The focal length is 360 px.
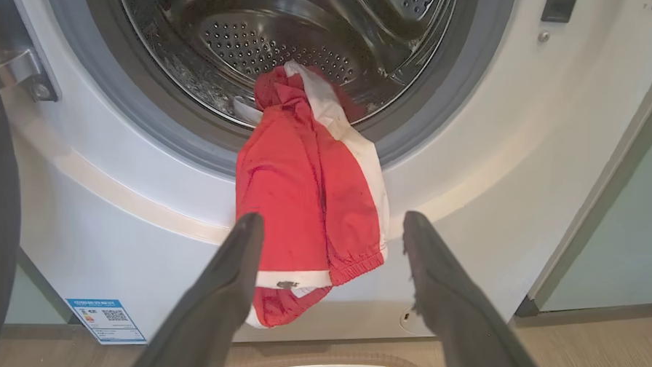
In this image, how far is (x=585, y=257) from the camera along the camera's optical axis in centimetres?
42.1

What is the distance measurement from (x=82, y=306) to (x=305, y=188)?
363 mm

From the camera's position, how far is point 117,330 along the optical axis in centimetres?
51.1

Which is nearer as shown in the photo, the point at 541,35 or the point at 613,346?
the point at 541,35

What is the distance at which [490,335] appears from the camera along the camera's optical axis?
0.065m

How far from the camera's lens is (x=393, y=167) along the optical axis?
0.351 m

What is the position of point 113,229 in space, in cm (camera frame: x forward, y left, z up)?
(37.2, 21.6, -4.7)

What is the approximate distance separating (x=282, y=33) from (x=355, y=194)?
0.411 meters

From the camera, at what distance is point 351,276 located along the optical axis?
0.345 m

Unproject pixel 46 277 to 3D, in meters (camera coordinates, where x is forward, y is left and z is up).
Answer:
(0.427, 0.328, -0.110)

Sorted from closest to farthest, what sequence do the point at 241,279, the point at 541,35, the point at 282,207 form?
1. the point at 241,279
2. the point at 541,35
3. the point at 282,207

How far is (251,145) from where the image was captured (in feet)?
1.142

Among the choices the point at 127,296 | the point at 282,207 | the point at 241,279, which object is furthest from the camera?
the point at 127,296

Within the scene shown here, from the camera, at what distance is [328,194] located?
32.3 centimetres

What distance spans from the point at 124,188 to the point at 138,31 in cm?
15.1

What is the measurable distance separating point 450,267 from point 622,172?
37.9 cm

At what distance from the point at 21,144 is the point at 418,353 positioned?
0.549 meters

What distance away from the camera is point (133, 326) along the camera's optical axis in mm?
503

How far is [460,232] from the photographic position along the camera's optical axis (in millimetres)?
379

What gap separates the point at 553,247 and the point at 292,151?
0.319m

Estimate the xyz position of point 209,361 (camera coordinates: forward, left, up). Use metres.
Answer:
(0.069, 0.022, -0.034)

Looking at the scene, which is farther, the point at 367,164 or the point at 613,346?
the point at 613,346
